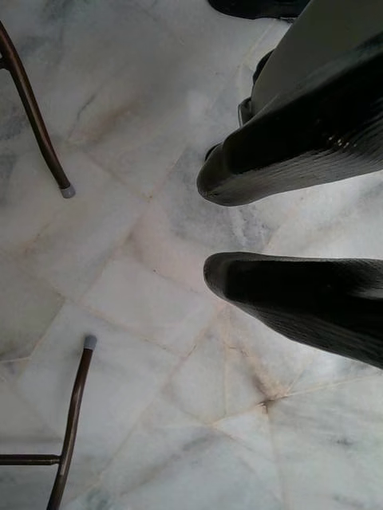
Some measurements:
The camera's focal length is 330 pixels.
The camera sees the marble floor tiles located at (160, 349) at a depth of 29.3 inches.
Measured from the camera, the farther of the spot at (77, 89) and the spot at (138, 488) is the spot at (138, 488).
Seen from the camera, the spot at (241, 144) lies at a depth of 2.8 inches.
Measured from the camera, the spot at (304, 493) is 32.7 inches away.
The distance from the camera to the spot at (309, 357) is 29.4 inches.
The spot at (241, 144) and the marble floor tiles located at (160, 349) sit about 28.3 inches from each other.
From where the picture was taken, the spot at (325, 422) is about 30.9 inches away.
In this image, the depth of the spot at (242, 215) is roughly 26.8 inches.
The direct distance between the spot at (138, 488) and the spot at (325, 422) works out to 19.5 inches.
